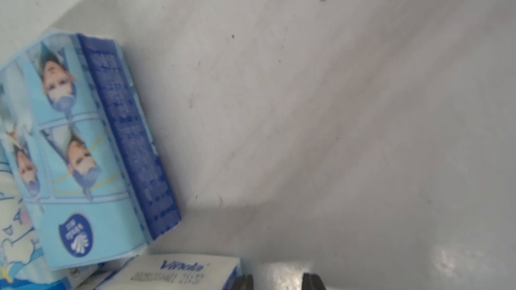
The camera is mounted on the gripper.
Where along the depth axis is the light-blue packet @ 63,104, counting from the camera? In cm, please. Somewhere near 8.8 cm.
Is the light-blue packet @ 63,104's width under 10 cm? yes
